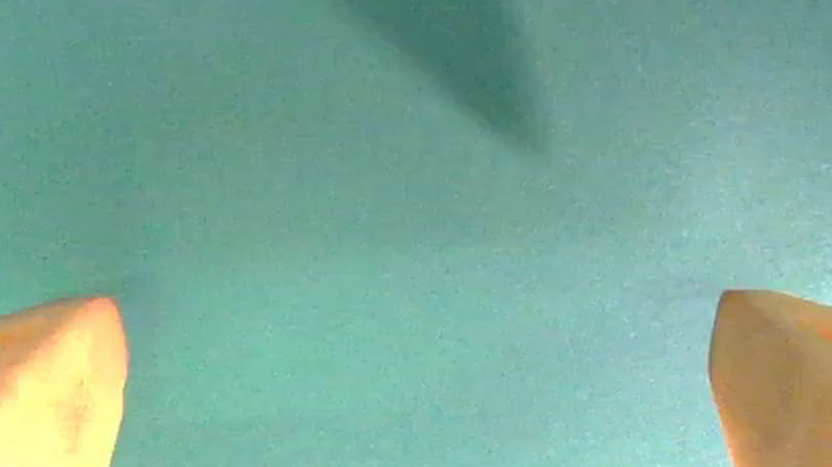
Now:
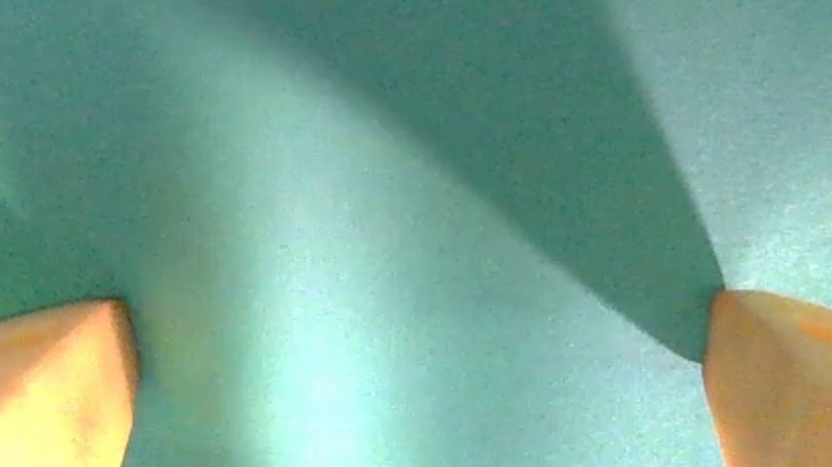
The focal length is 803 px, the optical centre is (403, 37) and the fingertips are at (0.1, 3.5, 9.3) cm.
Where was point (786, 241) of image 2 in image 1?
[761, 238]
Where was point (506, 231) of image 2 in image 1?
[507, 224]
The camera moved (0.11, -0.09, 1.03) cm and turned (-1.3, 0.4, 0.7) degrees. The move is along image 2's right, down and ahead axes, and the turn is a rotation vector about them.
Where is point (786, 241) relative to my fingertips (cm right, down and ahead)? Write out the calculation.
In image 1: (761, 238)
Lens distortion: small
With the camera's turn undone = (761, 238) rotated by (1.3, -0.4, -0.7) degrees = (755, 214)
Shift in x = 755 − 786 = -31 px
Pixels from centre = 755 − 403 = 352 px
Depth = (focal length × move right − pixels from centre × move ahead) ÷ shift = (803 × 0.11 − 352 × 1.03) ÷ (-31) = (88.33 − 362.56) ÷ (-31) = -274.23 ÷ (-31) = 8.8 cm
Right of the camera = (x − centre x) × depth ÷ focal length = (786 − 403) × 8.8 ÷ 803 = 4.2 cm
Down from the camera = (y − centre y) × depth ÷ focal length = (241 − 37) × 8.8 ÷ 803 = 2.2 cm
From the fingertips = (right, down, depth) − fingertips = (4.2, 2.2, 8.8) − (0.1, 3.5, 9.3) = (4.1, -1.3, -0.5) cm
Would closing now pinch that exact spot? maybe
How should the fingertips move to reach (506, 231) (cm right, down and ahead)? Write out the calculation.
In image 1: (507, 224)
Lens distortion: small
With the camera's turn undone = (507, 224) rotated by (1.3, -0.4, -0.7) degrees = (503, 203)
Shift in y = 203 − 231 = -28 px
Pixels from centre = 203 − 37 = 166 px
Depth = (focal length × move down − pixels from centre × move ahead) ÷ shift = (803 × (-0.09) − 166 × 1.03) ÷ (-28) = (-72.27 − 170.98) ÷ (-28) = -243.25 ÷ (-28) = 8.7 cm
Right of the camera = (x − centre x) × depth ÷ focal length = (506 − 403) × 8.7 ÷ 803 = 1.1 cm
Down from the camera = (y − centre y) × depth ÷ focal length = (231 − 37) × 8.7 ÷ 803 = 2.1 cm
From the fingertips = (right, down, depth) − fingertips = (1.1, 2.1, 8.7) − (0.1, 3.5, 9.3) = (1.0, -1.4, -0.6) cm
Would closing now pinch that exact spot? maybe
